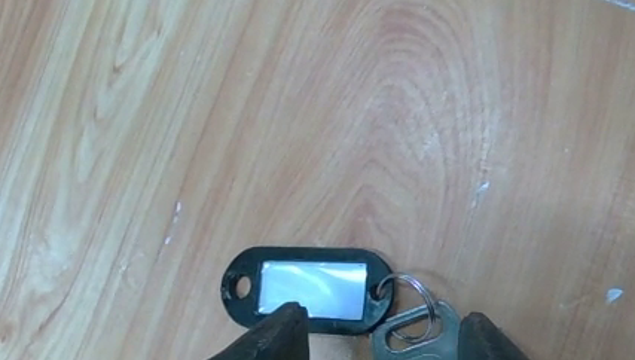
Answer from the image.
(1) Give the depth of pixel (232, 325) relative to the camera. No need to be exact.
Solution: 18 centimetres
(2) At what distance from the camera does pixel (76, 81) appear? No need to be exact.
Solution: 21 centimetres
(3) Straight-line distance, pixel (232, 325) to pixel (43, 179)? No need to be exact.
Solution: 8 centimetres
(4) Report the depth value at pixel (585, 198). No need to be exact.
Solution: 14 centimetres
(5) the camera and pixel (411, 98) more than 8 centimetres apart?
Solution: Yep
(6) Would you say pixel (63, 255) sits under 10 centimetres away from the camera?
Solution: Nope
